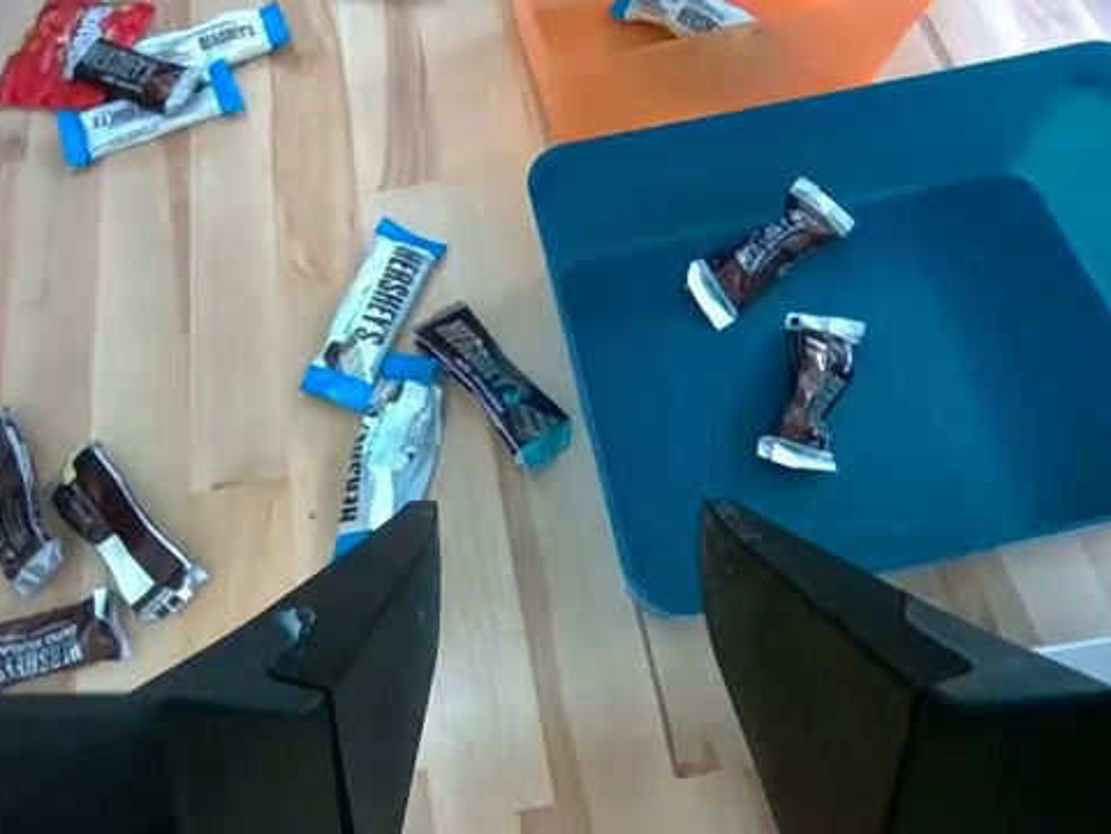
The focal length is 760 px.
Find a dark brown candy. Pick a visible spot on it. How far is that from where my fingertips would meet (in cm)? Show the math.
Where the fingertips would meet: pixel (590, 541), depth ≈ 10.9 cm
Dark brown candy: pixel (8, 652), depth ≈ 28.8 cm
Forward = object depth − fingertip depth = 28.8 − 10.9 = 17.9 cm
Right of the fingertips ≈ -20.7 cm
Down from the fingertips ≈ 7.4 cm
Straight-line distance = √(forward² + right² + down²) = √(17.9² + (-20.7)² + 7.4²) = 28.3 cm
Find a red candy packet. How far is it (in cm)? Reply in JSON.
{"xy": [35, 84], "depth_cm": 41.7}
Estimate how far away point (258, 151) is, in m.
0.394
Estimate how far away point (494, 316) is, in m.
0.346
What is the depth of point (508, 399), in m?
0.309
